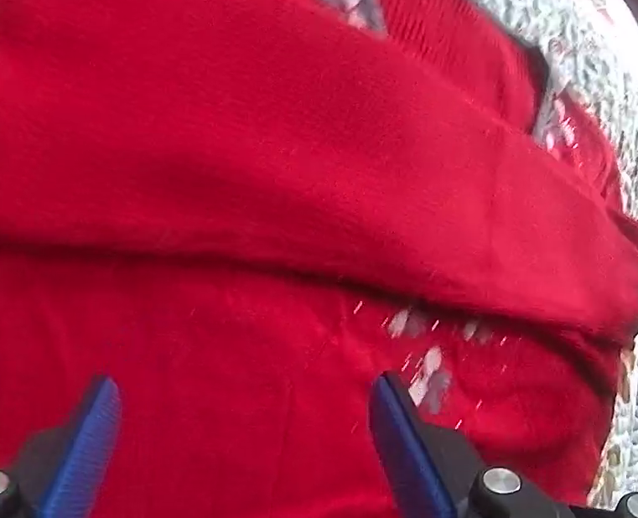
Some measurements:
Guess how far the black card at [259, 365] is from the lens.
I can't find the black card in this picture.
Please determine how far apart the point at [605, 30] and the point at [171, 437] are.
477 mm
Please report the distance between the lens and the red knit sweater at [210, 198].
184 mm
